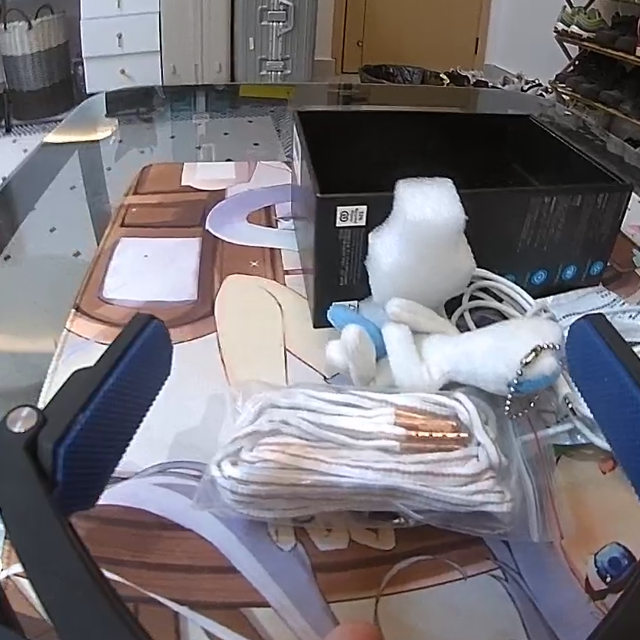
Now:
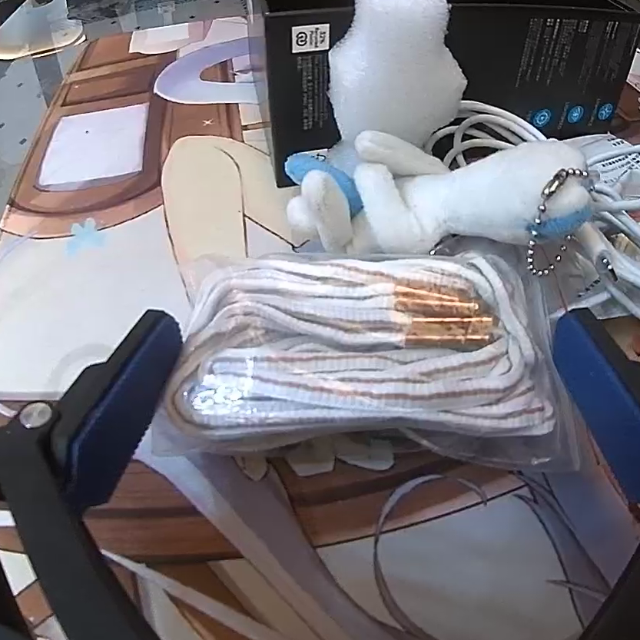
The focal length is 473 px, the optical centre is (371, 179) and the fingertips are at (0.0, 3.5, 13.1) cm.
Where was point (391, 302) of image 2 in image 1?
[393, 419]
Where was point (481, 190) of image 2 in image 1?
[477, 354]
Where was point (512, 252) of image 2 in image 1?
[493, 399]
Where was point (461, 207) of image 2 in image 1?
[461, 364]
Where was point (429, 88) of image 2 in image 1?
[447, 269]
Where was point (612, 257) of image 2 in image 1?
[575, 400]
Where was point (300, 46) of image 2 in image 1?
[343, 222]
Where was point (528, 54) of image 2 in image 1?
[528, 227]
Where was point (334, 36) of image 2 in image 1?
[371, 217]
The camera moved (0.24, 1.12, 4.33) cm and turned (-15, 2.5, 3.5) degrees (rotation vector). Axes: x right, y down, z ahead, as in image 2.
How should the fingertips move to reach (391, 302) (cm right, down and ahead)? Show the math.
Match in image 1: (393, 419)
Lens distortion: too large to triangulate
Estimated depth ~ 10.7 cm
Right of the camera = (x - centre x) * depth / focal length = (391 - 371) * 10.7 / 473 = 0.5 cm
Down from the camera = (y - centre y) * depth / focal length = (302 - 179) * 10.7 / 473 = 2.8 cm
From the fingertips = (right, down, depth) - fingertips = (0.5, 2.8, 10.7) - (0.0, 3.5, 13.1) = (0.5, -0.7, -2.4) cm
Between the fingers? maybe
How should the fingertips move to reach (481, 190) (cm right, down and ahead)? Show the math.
Match in image 1: (477, 354)
Lens distortion: too large to triangulate
Estimated depth ~ 11.9 cm
Right of the camera = (x - centre x) * depth / focal length = (481 - 371) * 11.9 / 473 = 2.8 cm
Down from the camera = (y - centre y) * depth / focal length = (190 - 179) * 11.9 / 473 = 0.3 cm
From the fingertips = (right, down, depth) - fingertips = (2.8, 0.3, 11.9) - (0.0, 3.5, 13.1) = (2.8, -3.2, -1.2) cm
Between the fingers? no
